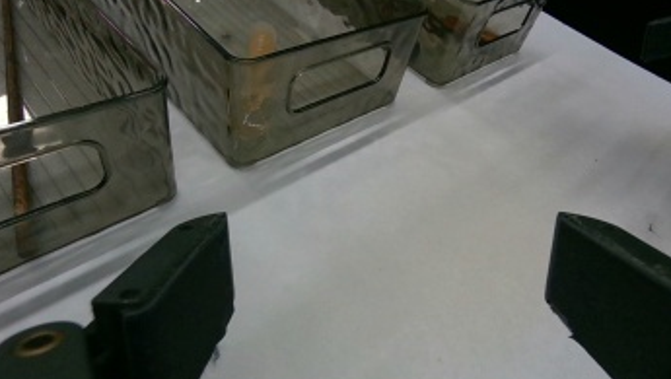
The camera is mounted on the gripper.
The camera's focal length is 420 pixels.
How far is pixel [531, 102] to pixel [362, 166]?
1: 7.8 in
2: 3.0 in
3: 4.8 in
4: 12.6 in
1

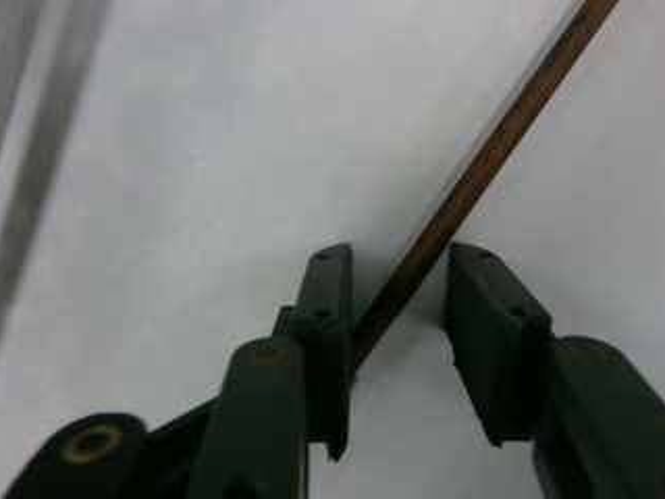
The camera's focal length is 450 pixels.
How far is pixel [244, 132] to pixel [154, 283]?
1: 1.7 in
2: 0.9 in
1

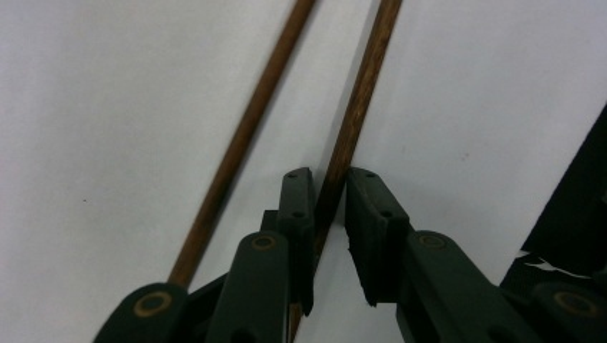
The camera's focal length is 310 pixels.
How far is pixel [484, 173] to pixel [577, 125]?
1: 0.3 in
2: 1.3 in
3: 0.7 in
2

